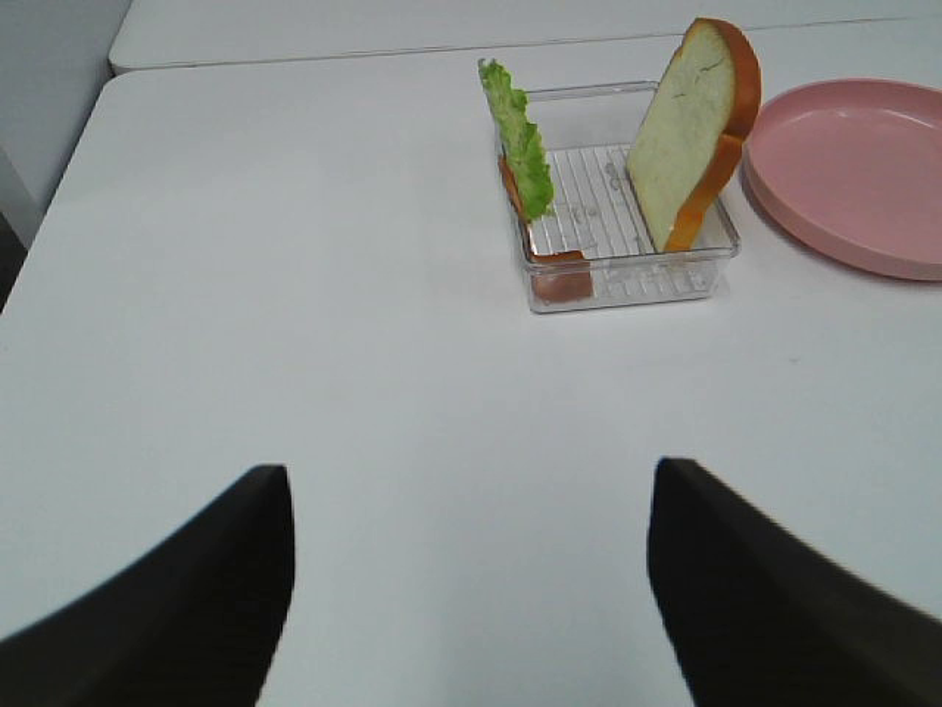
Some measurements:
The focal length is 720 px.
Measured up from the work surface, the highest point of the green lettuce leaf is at 9.1 cm.
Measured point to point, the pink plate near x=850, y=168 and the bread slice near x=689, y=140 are 17.5 cm apart.
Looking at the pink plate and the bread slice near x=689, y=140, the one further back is the pink plate.
